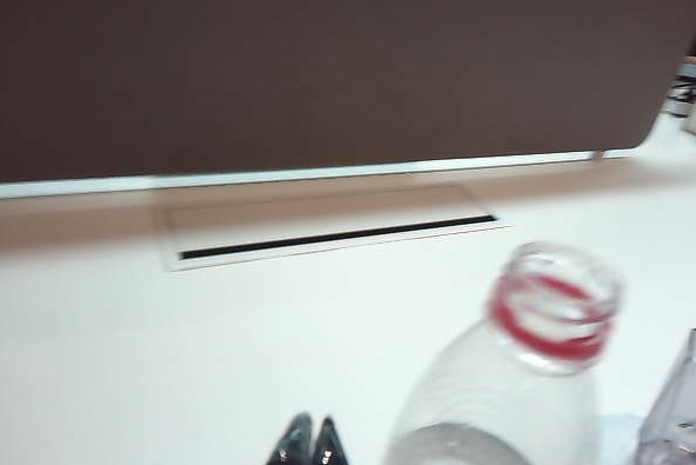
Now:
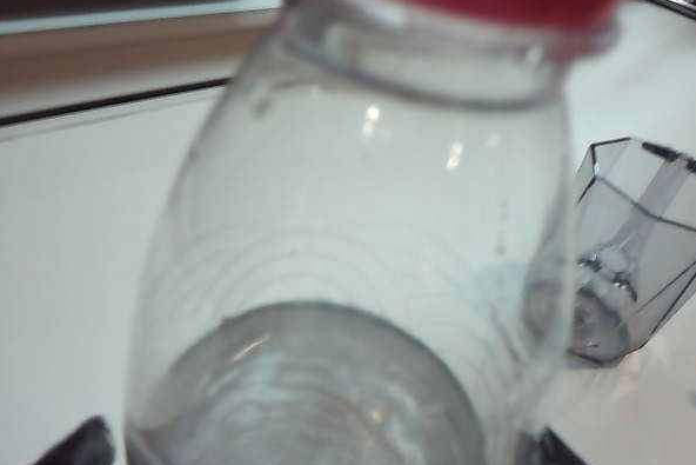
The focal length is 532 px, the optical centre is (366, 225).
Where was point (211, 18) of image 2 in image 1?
[396, 174]
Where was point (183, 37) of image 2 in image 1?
[375, 188]
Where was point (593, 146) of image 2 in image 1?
[695, 331]
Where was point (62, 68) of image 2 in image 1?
[293, 209]
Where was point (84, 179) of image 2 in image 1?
[302, 294]
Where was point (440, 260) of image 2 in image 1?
[562, 402]
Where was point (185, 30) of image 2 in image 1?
[377, 183]
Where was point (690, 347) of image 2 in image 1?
out of view
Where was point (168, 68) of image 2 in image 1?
[363, 214]
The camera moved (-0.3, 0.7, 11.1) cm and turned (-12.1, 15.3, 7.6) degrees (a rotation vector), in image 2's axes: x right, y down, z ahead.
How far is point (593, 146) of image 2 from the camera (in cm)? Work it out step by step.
In image 1: (695, 331)
Lens distortion: small
Corrected for the turn = (695, 331) rotated by (12.1, -15.3, -7.6) degrees = (523, 181)
Disparity in x = 523 - 593 = -70 px
Pixels from centre = 523 - 366 = 157 px
Depth = (focal length * move right - pixels from centre * move ahead) / disparity = (532 * (-0.3) - 157 * 11.1) / (-70) = (-159.6 - 1742.7) / (-70) = -1902.3 / (-70) = 27.2 cm
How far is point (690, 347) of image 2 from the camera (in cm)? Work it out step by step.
In image 1: out of view, so can't triangulate
Estimated depth: about 32.0 cm
